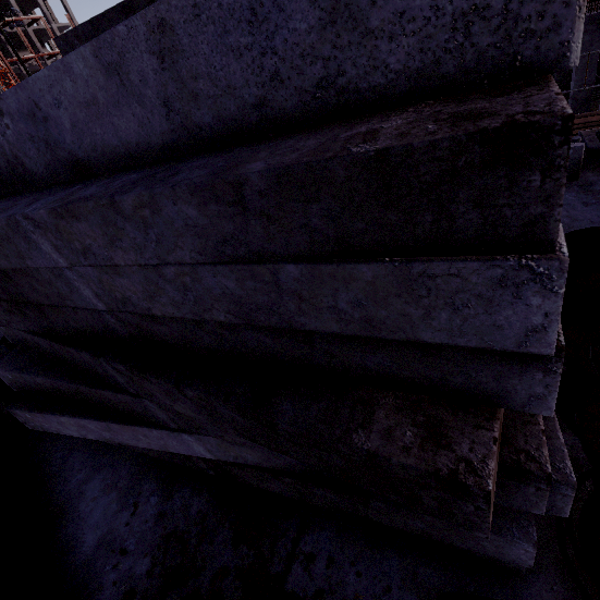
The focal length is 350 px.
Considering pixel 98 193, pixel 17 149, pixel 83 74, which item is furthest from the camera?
pixel 17 149

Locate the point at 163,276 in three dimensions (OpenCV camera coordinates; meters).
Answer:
(-0.57, -0.10, 1.44)

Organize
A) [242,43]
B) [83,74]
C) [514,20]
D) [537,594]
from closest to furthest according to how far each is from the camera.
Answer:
[514,20], [242,43], [83,74], [537,594]

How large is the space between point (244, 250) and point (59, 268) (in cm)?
124

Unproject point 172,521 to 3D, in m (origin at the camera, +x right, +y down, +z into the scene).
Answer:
(-0.99, 1.71, 2.77)

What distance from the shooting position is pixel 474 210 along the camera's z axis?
2.59 ft

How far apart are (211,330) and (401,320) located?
890mm

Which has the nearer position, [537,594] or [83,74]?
[83,74]

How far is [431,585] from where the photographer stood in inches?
80.7

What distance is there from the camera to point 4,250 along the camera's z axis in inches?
74.3

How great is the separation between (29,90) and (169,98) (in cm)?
94

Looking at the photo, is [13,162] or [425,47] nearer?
[425,47]

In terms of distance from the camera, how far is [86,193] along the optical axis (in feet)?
4.90

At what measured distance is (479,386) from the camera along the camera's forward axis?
3.77 ft

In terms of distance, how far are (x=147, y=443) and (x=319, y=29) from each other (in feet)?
8.84

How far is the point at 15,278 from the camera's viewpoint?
2.13 meters

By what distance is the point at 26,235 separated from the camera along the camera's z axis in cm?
168

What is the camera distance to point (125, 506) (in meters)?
2.98

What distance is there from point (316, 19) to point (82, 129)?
4.56 feet

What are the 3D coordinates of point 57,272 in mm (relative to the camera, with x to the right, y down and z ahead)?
(-1294, -149, 1836)

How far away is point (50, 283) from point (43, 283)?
0.29 ft

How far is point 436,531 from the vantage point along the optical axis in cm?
189

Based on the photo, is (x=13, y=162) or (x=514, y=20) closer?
(x=514, y=20)
